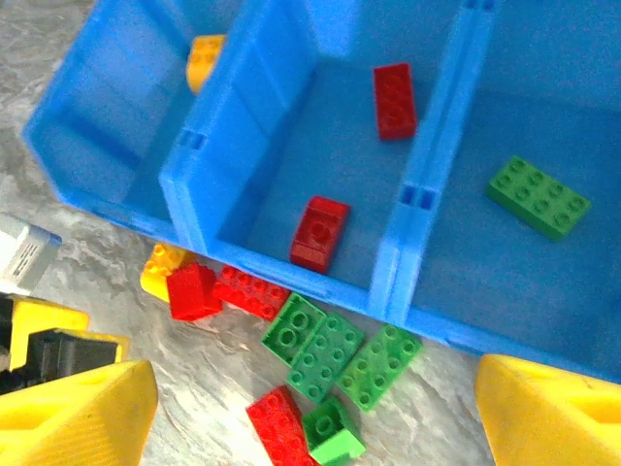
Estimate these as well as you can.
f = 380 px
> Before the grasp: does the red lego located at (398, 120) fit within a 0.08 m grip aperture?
yes
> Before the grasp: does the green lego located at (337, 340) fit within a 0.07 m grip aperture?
yes
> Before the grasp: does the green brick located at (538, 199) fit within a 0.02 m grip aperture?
no
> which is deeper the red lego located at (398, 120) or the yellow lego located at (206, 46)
the yellow lego
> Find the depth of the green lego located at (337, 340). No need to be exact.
29 cm
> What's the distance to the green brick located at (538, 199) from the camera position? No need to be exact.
28 cm
